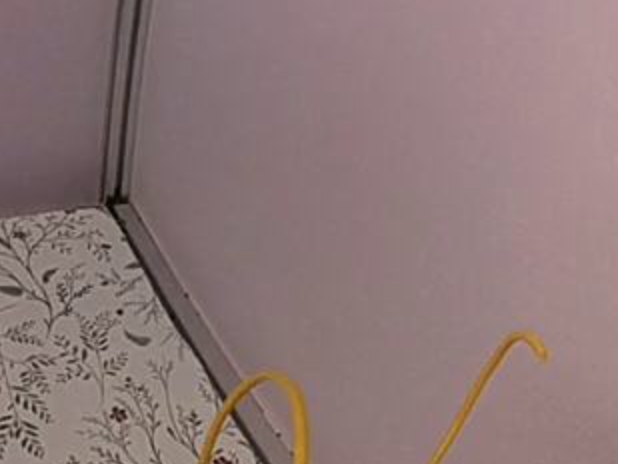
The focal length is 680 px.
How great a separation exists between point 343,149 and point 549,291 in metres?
0.173

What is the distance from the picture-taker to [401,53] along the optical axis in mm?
376

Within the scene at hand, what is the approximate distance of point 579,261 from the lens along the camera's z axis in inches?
11.60

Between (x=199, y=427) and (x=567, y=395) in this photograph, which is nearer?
(x=567, y=395)

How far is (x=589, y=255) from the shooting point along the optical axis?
0.950 ft

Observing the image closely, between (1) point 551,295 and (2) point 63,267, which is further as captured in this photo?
(2) point 63,267

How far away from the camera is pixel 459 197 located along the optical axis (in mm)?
354

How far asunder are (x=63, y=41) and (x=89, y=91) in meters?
0.069

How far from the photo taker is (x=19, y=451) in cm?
46.1

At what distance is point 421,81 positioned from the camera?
1.201 ft

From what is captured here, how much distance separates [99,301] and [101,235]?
4.37 inches

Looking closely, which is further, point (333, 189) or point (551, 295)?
point (333, 189)

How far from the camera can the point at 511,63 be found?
311 mm

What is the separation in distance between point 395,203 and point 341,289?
86mm

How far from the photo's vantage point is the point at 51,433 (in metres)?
0.483

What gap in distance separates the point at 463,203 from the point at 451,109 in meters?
0.050

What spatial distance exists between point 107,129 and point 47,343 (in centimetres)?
29.9

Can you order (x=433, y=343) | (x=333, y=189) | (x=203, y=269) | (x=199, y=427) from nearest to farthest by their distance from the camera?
1. (x=433, y=343)
2. (x=333, y=189)
3. (x=199, y=427)
4. (x=203, y=269)

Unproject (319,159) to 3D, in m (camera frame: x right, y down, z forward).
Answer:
(0.007, -0.049, 0.459)

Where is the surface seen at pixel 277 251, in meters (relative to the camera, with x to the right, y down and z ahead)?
(-0.024, 0.014, 0.522)

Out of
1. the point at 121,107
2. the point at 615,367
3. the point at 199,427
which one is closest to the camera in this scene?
the point at 615,367

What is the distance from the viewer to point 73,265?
657 millimetres

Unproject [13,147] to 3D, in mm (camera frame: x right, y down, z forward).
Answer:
(-332, -92, 714)
